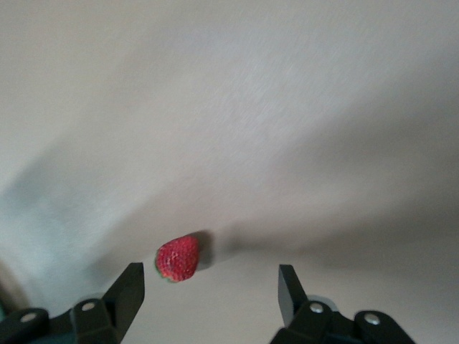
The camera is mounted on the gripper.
Question: In image terms, is the red strawberry left of the end effector?
A: No
B: Yes
Answer: B

Question: Forward distance along the gripper's pointing direction, fingertips to the red strawberry?
Answer: 23 millimetres

